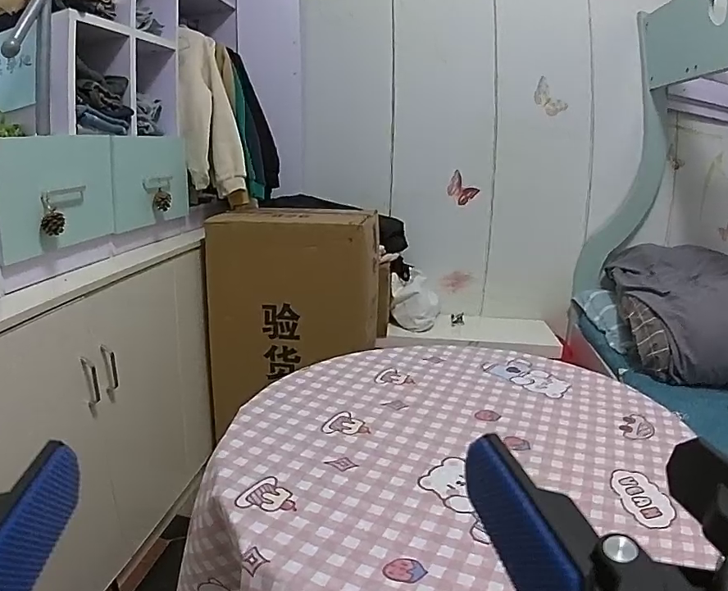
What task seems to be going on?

No clear task is under way; the open gripper is just facing a table with nothing on top of its cloth.

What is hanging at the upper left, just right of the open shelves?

Clothes

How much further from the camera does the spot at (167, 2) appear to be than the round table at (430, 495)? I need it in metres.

0.8 m

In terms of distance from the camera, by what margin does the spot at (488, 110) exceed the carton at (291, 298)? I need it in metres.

0.5 m

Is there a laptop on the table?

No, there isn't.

